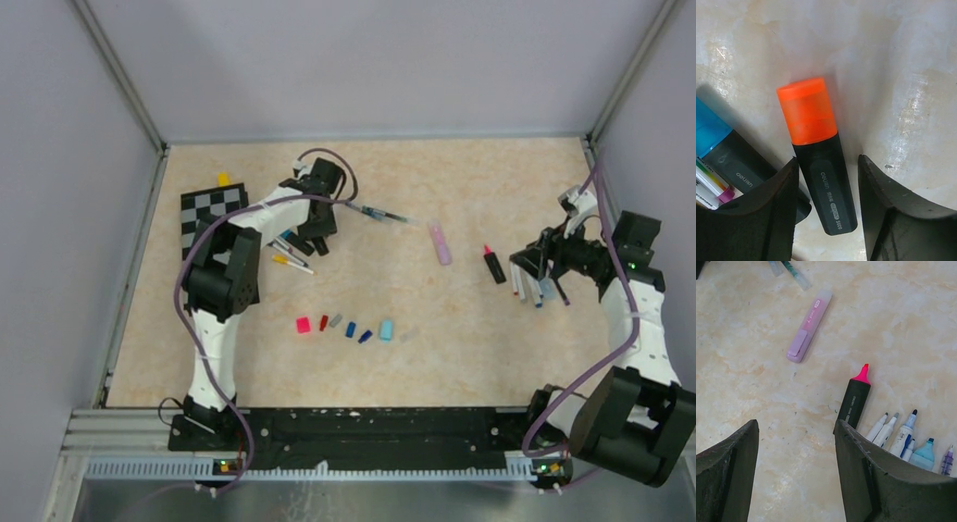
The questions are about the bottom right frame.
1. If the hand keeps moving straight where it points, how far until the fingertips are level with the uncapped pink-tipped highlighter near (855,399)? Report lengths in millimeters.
about 99 millimeters
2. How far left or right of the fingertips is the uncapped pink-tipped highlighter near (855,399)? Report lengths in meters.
right: 0.068 meters
